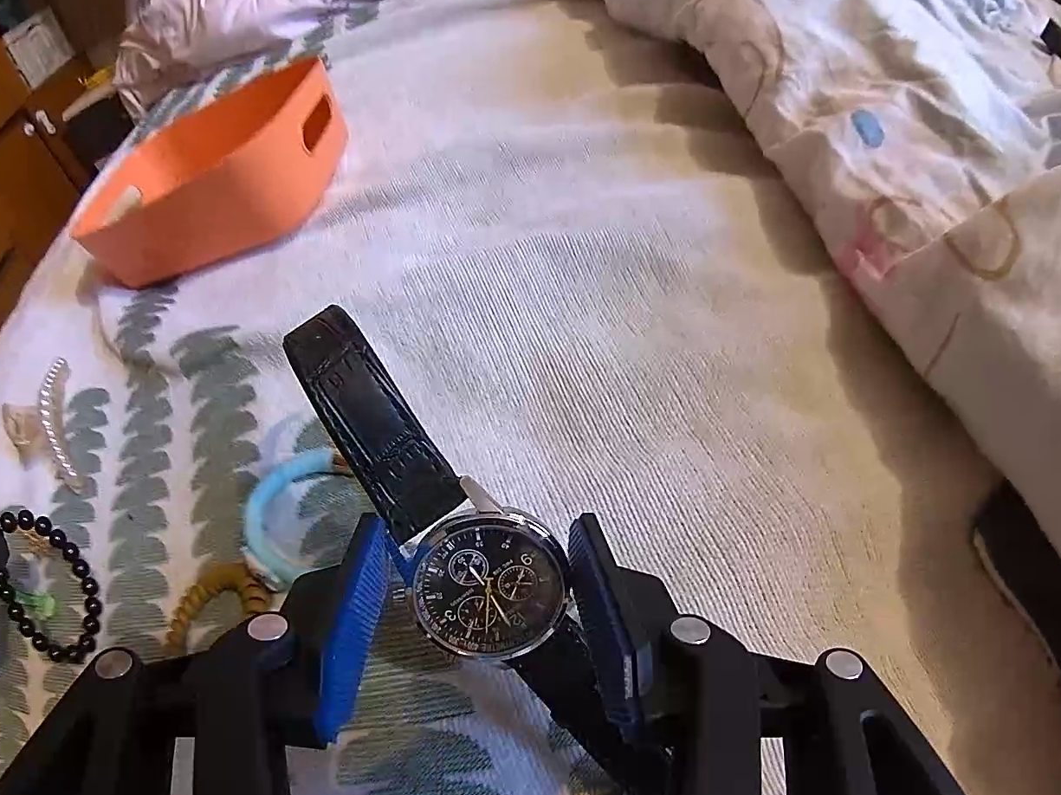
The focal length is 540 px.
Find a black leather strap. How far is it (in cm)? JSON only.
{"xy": [406, 477], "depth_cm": 12.3}
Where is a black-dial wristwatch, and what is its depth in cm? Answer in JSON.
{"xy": [483, 571], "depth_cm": 11.2}
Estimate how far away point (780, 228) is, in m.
0.22
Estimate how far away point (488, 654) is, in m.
0.11
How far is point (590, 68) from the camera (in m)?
0.36
